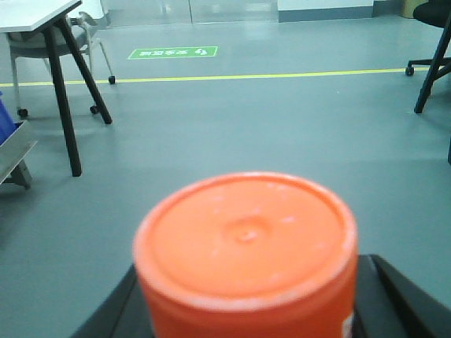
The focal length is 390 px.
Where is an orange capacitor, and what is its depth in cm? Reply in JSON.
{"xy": [245, 260], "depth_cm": 7.3}
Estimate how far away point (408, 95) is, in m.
2.433
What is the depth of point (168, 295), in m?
0.068
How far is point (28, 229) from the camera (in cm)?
163.6
